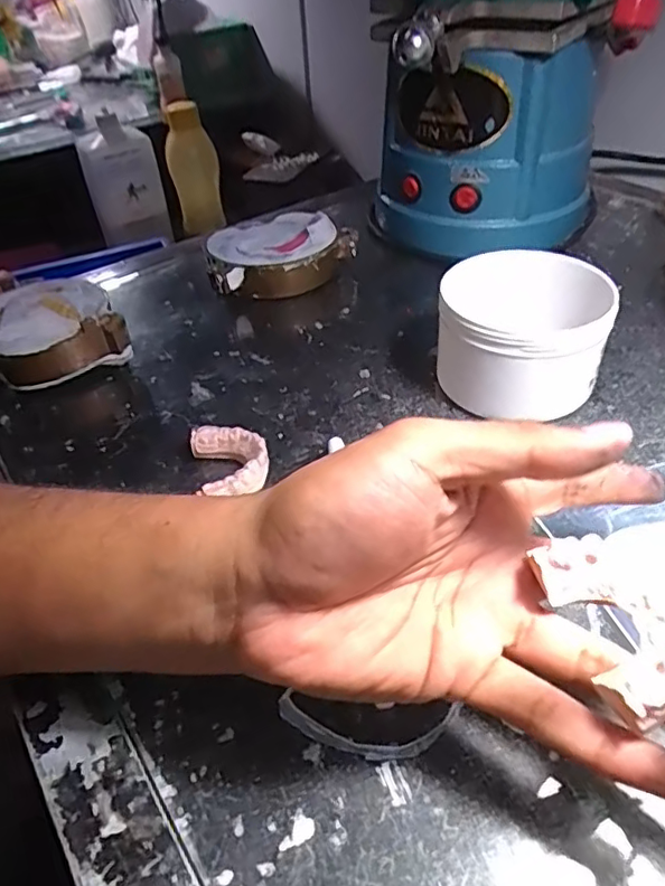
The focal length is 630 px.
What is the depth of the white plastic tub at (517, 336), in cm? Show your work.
Endpoints: (437, 307), (619, 307)
Actual size ≈ 10.2 cm
Apparent size = 619 - 437 = 182 px
Distance = focal length · actual size / apparent size = 630 · 10.2 / 182 = 35.3 cm
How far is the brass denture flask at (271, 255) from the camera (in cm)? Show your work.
Endpoints: (209, 274), (357, 237)
Actual size ≈ 12.0 cm
Apparent size = √((357 - 209)² + (274 - 237)²) = 153 px
Distance = focal length · actual size / apparent size = 630 · 12.0 / 153 = 49.4 cm
